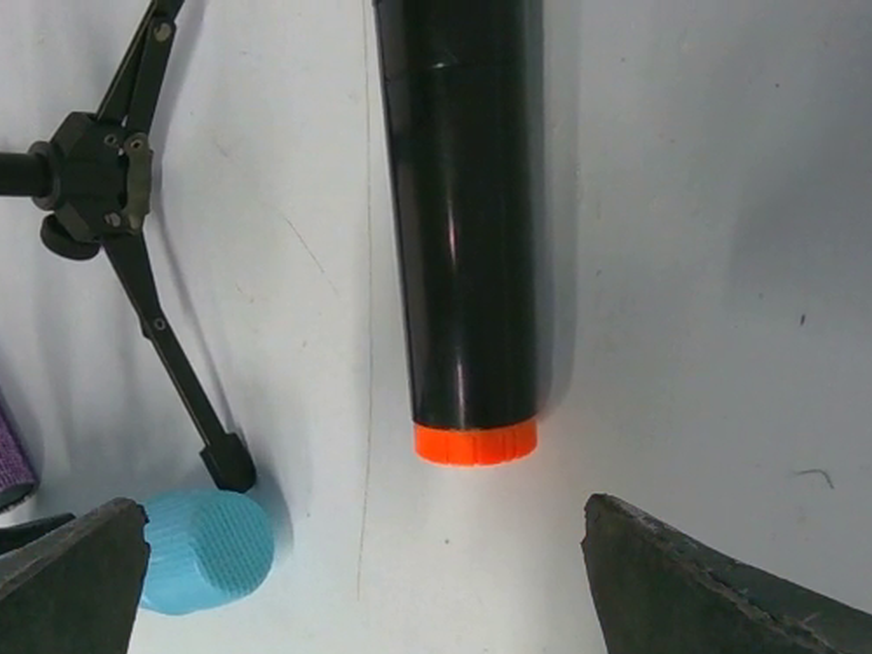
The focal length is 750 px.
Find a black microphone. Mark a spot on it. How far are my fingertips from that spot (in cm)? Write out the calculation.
Where the fingertips would meet: pixel (364, 508), depth ≈ 14.9 cm
Black microphone: pixel (450, 39), depth ≈ 16.6 cm
Forward = object depth - fingertip depth = 16.6 - 14.9 = 1.7 cm
Right of the fingertips ≈ 1.9 cm
Down from the fingertips ≈ -10.2 cm
Distance = sqrt(forward^2 + right^2 + down^2) = sqrt(1.7^2 + 1.9^2 + (-10.2)^2) = 10.5 cm
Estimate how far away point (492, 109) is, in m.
0.17
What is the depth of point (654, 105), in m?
0.17
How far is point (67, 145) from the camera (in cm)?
24.7
